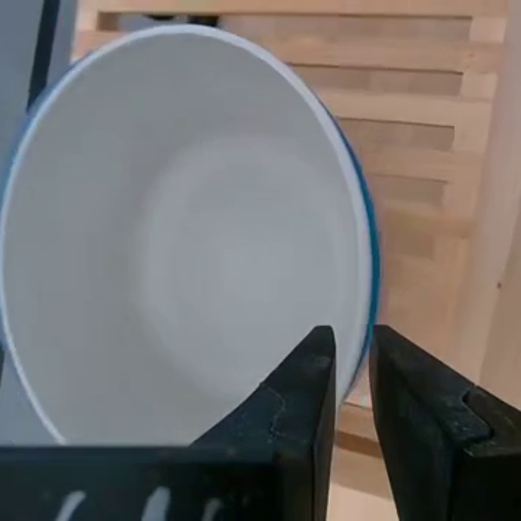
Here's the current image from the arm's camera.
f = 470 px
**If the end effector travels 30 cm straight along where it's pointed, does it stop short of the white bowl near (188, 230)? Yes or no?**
no

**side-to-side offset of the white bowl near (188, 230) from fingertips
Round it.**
left 7 cm

